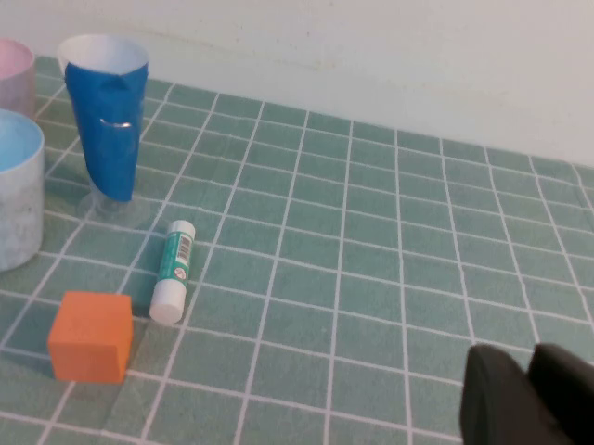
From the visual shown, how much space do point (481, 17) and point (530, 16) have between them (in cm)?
4.2

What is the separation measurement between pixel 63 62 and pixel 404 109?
0.336 metres

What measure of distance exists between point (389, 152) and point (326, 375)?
0.269 m

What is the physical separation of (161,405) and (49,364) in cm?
6.5

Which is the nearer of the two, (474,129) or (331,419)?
(331,419)

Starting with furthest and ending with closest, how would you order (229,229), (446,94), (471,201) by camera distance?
1. (446,94)
2. (471,201)
3. (229,229)

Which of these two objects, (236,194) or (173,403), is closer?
(173,403)

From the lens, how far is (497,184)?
52.7 cm

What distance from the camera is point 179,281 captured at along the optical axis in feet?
1.126

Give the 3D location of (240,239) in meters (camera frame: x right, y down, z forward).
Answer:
(-0.036, 0.007, 0.408)

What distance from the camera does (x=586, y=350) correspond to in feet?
1.274

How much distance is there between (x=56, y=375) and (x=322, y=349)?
15.2 centimetres

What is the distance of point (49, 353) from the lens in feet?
0.927

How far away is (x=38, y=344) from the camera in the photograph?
1.029 feet

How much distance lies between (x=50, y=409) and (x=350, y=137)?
0.362 metres

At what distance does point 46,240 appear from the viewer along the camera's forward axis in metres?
0.372

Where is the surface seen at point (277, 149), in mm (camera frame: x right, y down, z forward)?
(-12, -73, 506)

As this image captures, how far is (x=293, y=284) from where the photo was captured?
38.4 cm

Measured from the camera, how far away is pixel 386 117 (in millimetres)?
565

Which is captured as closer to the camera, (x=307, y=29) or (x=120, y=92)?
(x=120, y=92)

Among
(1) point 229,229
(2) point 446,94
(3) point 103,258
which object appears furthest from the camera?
(2) point 446,94

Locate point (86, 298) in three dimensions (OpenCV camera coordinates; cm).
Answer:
(-10.7, 3.6, 29.6)

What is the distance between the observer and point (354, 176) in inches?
19.51
